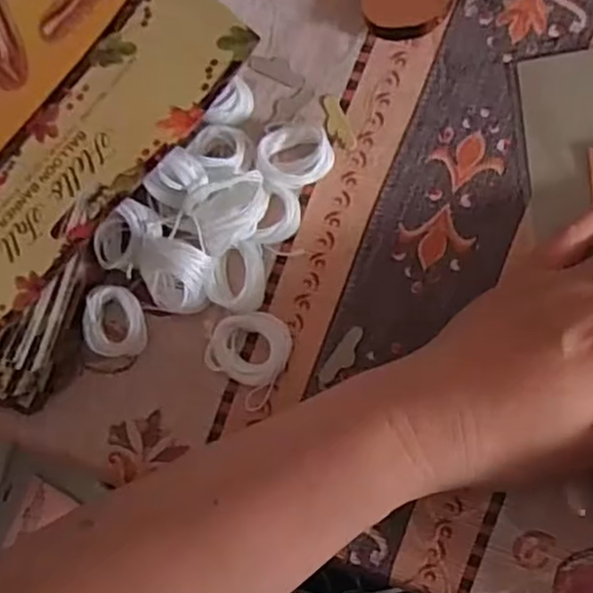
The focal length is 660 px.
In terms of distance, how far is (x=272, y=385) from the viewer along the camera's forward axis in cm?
29.0

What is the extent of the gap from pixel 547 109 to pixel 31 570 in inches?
10.94

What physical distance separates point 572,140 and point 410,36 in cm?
8.4

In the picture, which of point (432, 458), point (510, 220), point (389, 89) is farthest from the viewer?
point (389, 89)

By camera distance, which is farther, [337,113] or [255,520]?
[337,113]

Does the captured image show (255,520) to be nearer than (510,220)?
Yes

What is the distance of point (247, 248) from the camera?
300 millimetres

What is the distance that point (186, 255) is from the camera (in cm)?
28.9

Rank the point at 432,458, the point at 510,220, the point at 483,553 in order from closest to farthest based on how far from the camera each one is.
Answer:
the point at 432,458 < the point at 483,553 < the point at 510,220

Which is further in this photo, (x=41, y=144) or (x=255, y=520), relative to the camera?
(x=41, y=144)

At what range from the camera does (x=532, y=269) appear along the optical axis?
25.2 cm

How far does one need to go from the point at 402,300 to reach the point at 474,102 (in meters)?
0.093

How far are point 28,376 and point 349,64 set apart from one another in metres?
0.198

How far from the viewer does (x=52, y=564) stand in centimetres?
25.3

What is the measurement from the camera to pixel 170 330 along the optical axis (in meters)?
0.311

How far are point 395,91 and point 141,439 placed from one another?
192mm

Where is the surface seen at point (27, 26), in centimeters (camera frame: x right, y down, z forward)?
(-10.5, -10.6, 31.3)

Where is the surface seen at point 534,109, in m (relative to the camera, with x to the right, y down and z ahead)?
(0.104, -0.080, 0.288)

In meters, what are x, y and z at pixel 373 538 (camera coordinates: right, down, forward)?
(0.032, 0.100, 0.260)

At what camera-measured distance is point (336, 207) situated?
0.303m

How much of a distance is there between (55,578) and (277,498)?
0.092 metres

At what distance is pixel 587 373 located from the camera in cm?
20.9

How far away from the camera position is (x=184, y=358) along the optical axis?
30.5 centimetres
